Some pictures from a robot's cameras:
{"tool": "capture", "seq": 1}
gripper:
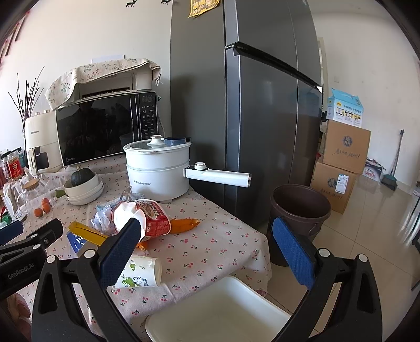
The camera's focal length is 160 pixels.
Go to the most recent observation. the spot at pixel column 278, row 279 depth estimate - 50.5 cm.
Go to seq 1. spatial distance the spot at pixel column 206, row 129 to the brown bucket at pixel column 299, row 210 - 55.3 cm.
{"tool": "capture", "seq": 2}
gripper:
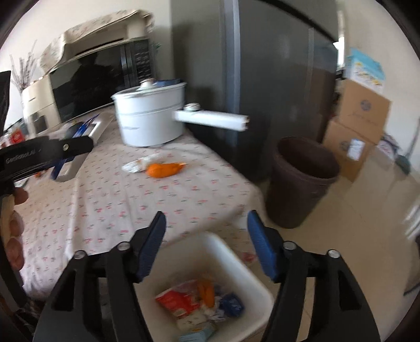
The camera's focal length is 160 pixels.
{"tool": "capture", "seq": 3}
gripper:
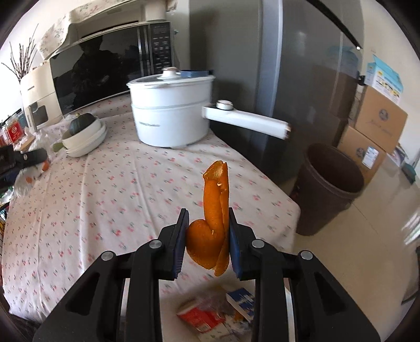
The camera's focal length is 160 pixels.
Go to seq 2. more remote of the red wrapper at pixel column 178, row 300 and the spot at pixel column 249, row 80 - The spot at pixel column 249, row 80.
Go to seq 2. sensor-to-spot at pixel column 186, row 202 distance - 29.6 cm.
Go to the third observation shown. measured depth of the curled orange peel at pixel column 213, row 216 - 10.3 cm.
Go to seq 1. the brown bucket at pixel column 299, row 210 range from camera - 63.6 cm.
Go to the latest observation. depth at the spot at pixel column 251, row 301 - 29.0 cm.
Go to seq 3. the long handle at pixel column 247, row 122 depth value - 34.7 cm.
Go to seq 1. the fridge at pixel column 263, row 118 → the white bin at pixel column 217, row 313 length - 66.9 cm.
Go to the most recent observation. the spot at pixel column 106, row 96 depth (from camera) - 44.6 cm.
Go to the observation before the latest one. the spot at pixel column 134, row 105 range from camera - 37.7 cm.
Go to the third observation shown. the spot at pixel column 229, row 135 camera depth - 61.8 cm.
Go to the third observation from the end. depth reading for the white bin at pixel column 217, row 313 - 35.3 cm.
